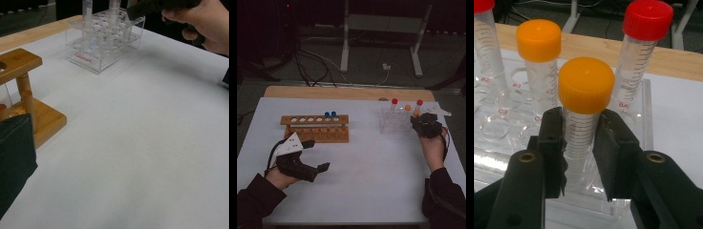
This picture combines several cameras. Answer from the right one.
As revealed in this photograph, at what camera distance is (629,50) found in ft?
0.365

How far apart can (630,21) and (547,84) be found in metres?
0.050

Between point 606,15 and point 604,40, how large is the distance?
148.7 centimetres

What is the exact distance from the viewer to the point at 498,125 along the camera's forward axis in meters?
0.119

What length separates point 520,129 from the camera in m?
0.119

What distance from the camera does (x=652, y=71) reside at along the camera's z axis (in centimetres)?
31.1

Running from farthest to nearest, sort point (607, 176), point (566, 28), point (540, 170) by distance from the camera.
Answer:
1. point (566, 28)
2. point (607, 176)
3. point (540, 170)

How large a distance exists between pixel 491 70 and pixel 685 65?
0.937 feet

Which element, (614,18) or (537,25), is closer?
(537,25)

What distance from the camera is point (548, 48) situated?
0.090m

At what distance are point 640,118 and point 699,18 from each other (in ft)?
6.551

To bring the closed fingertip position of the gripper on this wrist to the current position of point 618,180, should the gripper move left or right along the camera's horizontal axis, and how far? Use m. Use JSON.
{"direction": "right", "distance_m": 0.018}

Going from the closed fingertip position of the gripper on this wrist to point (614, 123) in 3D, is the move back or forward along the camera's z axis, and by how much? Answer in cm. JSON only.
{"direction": "back", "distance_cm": 2.5}

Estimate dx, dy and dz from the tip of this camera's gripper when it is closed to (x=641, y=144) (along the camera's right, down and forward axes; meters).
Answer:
(0.032, 0.007, -0.013)

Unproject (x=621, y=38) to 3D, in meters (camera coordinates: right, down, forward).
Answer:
(0.222, -0.525, 1.479)

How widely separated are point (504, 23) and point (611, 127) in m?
1.677

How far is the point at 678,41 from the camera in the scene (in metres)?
1.456

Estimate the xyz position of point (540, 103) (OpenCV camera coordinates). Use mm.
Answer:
(-29, -6, 120)

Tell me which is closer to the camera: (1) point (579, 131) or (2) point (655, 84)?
(1) point (579, 131)

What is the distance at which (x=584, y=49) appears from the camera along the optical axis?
0.329 meters

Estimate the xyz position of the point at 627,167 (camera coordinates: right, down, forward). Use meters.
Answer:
(0.014, 0.019, 0.077)

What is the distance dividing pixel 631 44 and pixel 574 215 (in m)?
0.127

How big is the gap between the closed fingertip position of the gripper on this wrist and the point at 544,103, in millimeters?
24

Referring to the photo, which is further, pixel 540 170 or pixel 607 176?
pixel 607 176

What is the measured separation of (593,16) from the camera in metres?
1.645

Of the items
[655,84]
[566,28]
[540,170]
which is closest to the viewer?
[540,170]

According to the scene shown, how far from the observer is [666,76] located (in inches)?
10.96
